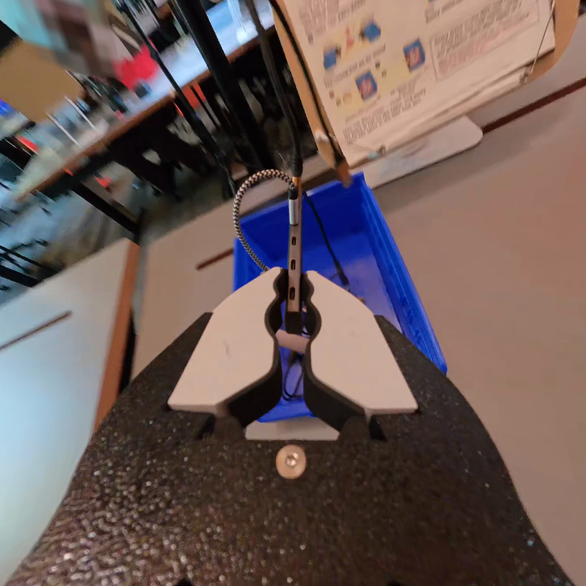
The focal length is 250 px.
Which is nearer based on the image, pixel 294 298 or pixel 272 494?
pixel 272 494

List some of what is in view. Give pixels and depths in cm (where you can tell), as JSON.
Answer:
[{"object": "hub", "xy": [294, 263], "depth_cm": 13.2}, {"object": "blue bin", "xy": [396, 269], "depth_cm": 28.3}, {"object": "braided cable", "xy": [236, 214]}]

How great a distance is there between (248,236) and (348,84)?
252 millimetres

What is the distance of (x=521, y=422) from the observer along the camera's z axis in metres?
0.248

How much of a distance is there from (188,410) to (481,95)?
1.555 feet

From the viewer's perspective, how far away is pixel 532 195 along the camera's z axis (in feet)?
1.141

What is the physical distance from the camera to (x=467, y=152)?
422mm

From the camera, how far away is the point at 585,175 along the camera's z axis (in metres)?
0.333

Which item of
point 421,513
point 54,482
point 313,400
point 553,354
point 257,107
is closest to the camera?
point 421,513

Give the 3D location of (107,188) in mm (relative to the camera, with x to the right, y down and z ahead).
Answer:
(-2204, -1241, 2927)

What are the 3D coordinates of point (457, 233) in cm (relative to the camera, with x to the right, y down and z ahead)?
(24.3, -8.8, 36.4)

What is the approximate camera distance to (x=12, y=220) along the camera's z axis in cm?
379.8

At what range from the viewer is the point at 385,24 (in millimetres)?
294

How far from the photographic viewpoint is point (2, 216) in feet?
13.351

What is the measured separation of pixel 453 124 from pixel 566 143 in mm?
167

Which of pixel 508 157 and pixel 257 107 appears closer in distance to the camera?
pixel 508 157

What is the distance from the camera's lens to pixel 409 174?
0.448m

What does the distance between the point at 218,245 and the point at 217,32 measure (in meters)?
1.442
